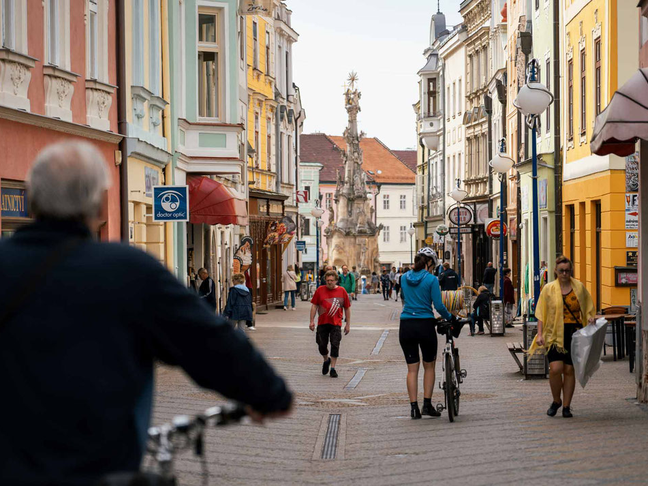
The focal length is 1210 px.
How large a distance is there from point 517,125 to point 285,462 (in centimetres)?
3271

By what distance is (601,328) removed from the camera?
41.8ft

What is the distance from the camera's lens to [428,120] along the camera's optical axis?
73.2 m

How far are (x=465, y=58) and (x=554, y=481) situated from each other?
55.8m

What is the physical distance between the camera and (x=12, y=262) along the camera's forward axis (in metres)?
3.31

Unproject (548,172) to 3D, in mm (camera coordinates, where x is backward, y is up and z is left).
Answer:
(-32908, 1915, -6116)

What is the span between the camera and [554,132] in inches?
1259

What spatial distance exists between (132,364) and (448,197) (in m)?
65.0

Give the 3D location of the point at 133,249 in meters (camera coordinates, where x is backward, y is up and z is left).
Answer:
(-3.40, -0.02, 0.54)

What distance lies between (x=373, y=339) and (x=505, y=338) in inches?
125

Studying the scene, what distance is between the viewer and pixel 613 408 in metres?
13.3

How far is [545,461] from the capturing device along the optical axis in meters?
9.76

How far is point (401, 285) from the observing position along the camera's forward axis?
529 inches

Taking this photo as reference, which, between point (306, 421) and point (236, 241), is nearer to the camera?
point (306, 421)

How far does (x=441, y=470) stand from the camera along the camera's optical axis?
955cm

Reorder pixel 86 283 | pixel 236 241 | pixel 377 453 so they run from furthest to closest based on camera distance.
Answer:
pixel 236 241, pixel 377 453, pixel 86 283

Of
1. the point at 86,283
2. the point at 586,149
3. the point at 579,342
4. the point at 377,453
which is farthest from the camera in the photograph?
the point at 586,149

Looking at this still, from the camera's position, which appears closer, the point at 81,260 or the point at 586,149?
the point at 81,260

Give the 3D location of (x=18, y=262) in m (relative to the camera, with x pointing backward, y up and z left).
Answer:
(-3.31, -0.05, 0.84)

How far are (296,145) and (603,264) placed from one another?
36.8 metres

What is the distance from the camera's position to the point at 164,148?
24.9m

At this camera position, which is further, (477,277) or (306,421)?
(477,277)

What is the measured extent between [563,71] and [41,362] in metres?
29.1
